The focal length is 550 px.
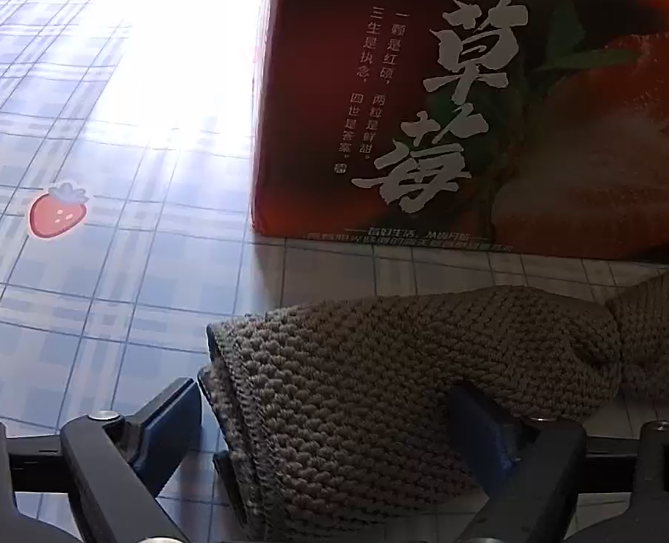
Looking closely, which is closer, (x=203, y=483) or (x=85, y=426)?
(x=85, y=426)

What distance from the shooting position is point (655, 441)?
0.083 metres

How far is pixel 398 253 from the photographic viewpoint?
8.65 inches

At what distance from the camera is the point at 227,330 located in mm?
147

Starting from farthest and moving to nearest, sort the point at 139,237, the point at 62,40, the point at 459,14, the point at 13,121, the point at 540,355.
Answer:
the point at 62,40, the point at 13,121, the point at 139,237, the point at 540,355, the point at 459,14

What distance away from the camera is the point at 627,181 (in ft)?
0.650

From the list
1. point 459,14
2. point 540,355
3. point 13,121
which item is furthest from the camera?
point 13,121

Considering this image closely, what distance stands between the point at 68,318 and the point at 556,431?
15.6 cm

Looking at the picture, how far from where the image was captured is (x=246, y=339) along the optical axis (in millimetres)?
144

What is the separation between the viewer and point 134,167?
0.225 metres

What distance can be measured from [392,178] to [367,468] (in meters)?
0.101

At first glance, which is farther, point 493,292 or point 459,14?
point 493,292

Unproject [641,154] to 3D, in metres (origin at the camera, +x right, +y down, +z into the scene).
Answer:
(0.119, -0.045, 0.186)

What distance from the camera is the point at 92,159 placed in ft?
0.737

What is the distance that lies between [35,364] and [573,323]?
0.596ft

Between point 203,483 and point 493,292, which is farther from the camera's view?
point 493,292

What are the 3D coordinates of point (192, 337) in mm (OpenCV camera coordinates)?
(-48, 22, 180)

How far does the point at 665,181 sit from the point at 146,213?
0.704 ft

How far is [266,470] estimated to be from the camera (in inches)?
5.09

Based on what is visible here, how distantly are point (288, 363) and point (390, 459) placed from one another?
0.037m

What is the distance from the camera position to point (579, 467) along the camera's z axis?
0.086 metres

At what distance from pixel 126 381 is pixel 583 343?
153 mm

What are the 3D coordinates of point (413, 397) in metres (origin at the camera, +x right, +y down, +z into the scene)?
(0.022, 0.034, 0.146)
